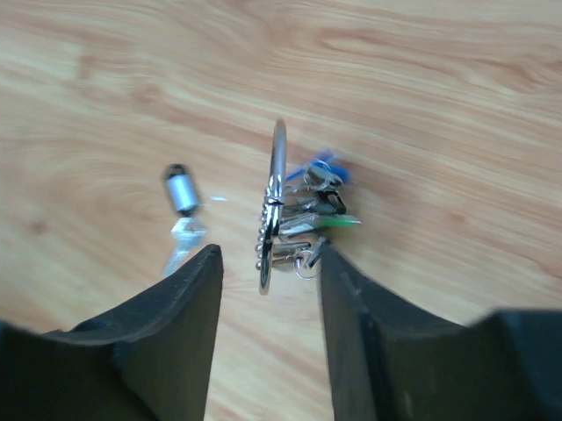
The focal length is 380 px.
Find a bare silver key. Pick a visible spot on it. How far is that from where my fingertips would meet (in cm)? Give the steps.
Where the fingertips would meet: at (255, 254), depth ~ 14.9 cm
Bare silver key: at (188, 231), depth ~ 30.8 cm
Ahead = object depth - fingertip depth = 30.8 - 14.9 = 15.9 cm
Right of the fingertips ~ -6.2 cm
Down from the fingertips ~ 0.1 cm
Straight-line distance = sqrt(ahead**2 + right**2 + down**2) = sqrt(15.9**2 + (-6.2)**2 + 0.1**2) = 17.1 cm
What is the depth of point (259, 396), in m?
0.27
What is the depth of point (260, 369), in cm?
27.4
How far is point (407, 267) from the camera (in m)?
0.25
